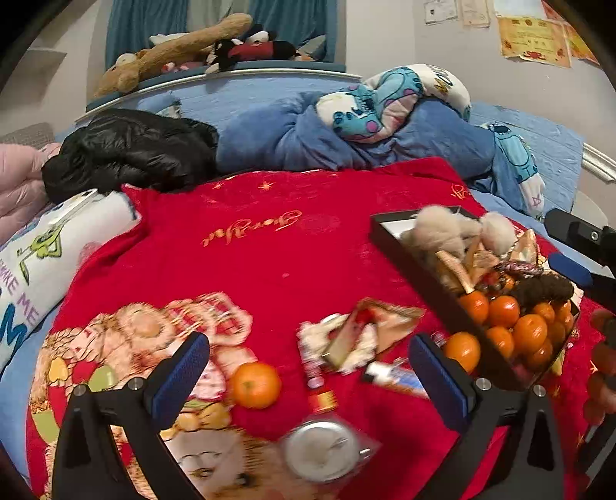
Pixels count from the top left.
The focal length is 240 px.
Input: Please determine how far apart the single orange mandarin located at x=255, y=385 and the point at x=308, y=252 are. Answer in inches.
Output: ~8.4 in.
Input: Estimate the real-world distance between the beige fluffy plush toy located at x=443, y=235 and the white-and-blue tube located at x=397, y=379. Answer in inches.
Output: ~6.4 in.
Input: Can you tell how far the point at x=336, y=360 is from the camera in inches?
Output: ~6.8 in.
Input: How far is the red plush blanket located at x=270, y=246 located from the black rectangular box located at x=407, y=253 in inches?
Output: ~7.6 in.
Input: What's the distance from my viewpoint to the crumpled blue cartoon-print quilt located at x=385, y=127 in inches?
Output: ~24.1 in.
